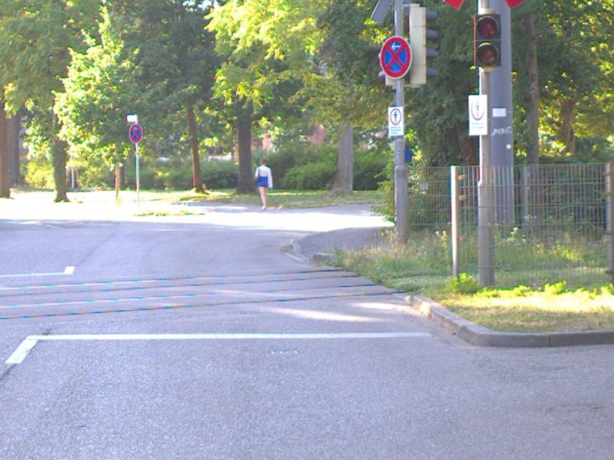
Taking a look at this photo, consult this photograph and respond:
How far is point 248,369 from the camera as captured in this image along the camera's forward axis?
17789mm

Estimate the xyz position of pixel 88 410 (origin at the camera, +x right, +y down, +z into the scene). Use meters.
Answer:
(-1.35, 1.11, 15.11)

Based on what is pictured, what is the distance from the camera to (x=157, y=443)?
13.6 m

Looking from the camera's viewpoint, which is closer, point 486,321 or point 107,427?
point 107,427

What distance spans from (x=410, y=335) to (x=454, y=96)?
2076cm

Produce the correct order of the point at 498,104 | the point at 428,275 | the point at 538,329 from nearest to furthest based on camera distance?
1. the point at 538,329
2. the point at 428,275
3. the point at 498,104

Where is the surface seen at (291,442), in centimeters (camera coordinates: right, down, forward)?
(-9, 116, 1351)

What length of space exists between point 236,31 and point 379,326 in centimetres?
5786

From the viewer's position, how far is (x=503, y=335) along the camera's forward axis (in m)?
19.4

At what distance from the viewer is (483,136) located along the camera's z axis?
41555 mm

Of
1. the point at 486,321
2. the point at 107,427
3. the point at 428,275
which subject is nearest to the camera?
the point at 107,427

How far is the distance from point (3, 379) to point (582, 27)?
28.2m

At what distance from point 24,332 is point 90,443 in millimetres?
8148

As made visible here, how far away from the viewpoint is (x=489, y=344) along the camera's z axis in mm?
19363

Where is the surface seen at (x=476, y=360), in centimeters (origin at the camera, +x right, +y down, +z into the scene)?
(126, 97, 1828)

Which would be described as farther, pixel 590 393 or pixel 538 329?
pixel 538 329

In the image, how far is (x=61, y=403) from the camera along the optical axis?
15385mm

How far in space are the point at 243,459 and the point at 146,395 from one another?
3.18 metres

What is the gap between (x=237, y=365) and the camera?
18.1 meters

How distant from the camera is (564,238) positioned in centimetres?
3604

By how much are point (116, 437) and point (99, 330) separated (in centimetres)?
791

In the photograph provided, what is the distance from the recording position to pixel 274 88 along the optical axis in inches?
3098
